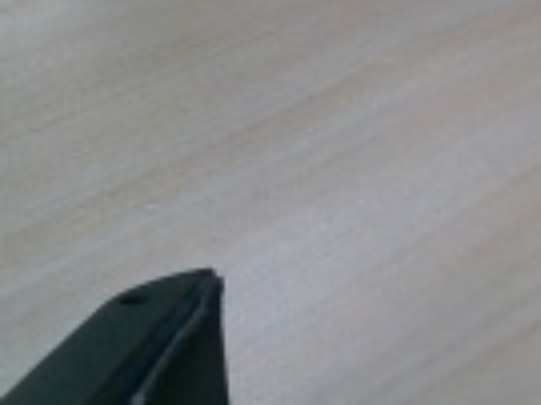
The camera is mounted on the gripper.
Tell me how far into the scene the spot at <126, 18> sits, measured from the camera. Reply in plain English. The distance between the lens and the spot at <126, 18> is 18.6 cm.
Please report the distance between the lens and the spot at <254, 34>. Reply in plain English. Relative to the camera, the spot at <254, 34> sits at a depth of 18.8 cm.
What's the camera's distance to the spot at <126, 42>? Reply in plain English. The estimated depth of the spot at <126, 42> from the camera is 18.3 cm.
